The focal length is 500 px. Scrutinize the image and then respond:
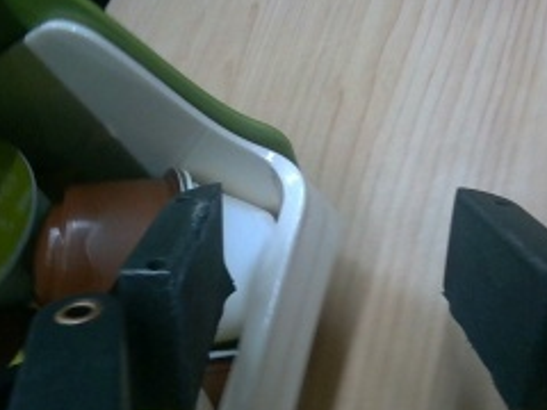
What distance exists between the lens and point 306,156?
0.719 feet

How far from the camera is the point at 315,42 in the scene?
257 mm

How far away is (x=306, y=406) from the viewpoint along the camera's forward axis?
16.1 centimetres

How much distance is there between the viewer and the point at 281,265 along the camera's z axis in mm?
111

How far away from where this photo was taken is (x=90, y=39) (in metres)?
0.10

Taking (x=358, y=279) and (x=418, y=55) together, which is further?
(x=418, y=55)

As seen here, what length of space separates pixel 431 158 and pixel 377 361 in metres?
0.07

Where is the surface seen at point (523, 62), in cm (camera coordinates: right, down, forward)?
(8.9, -5.1, 17.2)

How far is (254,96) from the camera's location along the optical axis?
0.27 meters

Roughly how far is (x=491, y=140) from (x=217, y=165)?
96 mm

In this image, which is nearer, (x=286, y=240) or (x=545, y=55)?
(x=286, y=240)

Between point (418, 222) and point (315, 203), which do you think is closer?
point (315, 203)

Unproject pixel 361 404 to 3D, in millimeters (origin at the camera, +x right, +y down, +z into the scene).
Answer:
(27, 61, 149)

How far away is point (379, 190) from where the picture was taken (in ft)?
0.61

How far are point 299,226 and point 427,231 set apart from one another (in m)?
0.07

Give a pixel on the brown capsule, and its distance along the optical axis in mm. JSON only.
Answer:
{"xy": [96, 240], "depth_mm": 109}

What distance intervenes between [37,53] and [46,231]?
0.04m

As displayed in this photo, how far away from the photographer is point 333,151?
0.21 metres
